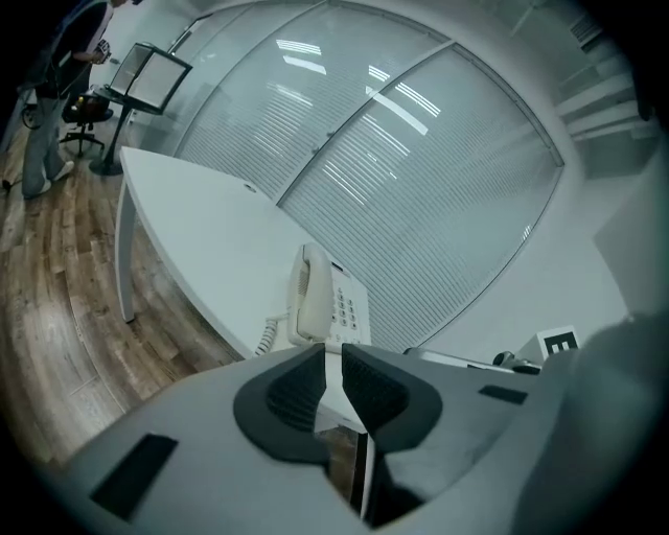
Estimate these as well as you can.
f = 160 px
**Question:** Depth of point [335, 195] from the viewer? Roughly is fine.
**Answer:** 0.71 metres or so.

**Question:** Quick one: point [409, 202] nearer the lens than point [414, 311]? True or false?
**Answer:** True

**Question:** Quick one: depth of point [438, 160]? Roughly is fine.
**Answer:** 0.57 metres.

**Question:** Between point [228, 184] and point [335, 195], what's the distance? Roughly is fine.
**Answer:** Straight line: 0.46 metres.

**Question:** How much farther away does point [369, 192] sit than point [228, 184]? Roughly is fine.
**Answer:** Estimated 0.17 metres.

